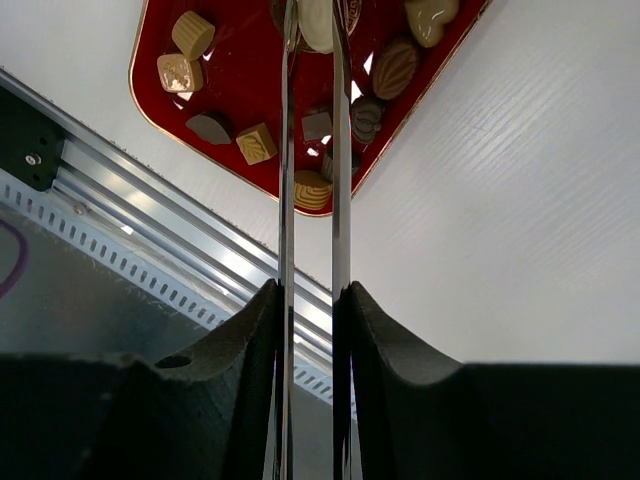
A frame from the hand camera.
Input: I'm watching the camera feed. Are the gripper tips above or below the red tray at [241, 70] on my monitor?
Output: The gripper tips appear below the red tray at [241, 70] in the photo.
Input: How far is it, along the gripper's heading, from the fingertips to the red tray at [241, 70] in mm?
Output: Something like 163 mm.
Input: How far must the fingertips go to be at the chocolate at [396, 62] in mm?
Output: About 141 mm straight-line.
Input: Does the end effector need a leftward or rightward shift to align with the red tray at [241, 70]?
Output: left
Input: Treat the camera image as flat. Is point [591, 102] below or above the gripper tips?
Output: Point [591, 102] appears above the gripper tips in the camera image.
